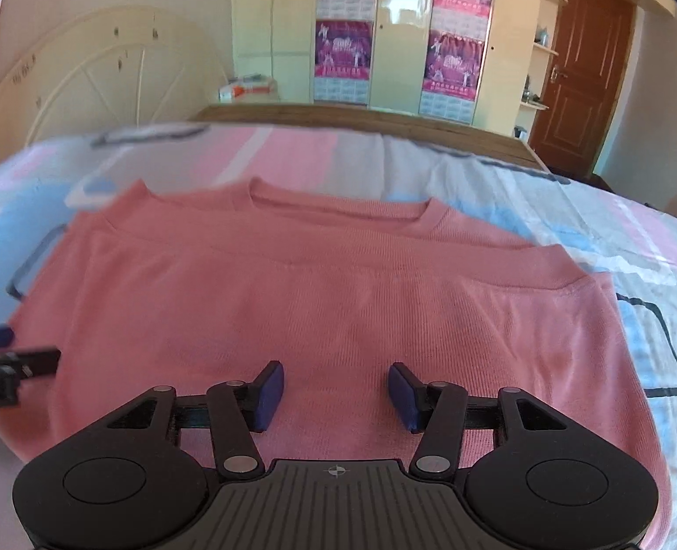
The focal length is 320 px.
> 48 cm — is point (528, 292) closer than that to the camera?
Yes
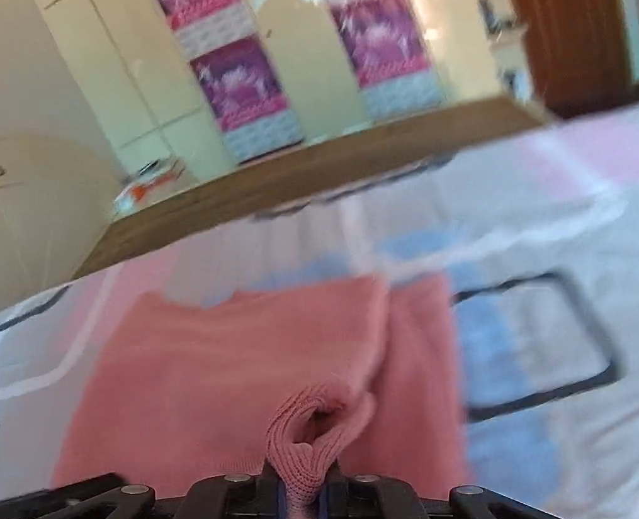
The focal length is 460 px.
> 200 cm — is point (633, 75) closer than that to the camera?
No
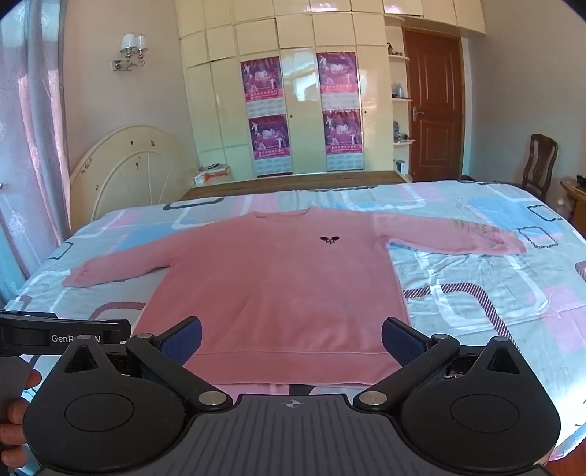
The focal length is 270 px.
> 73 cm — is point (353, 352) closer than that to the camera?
Yes
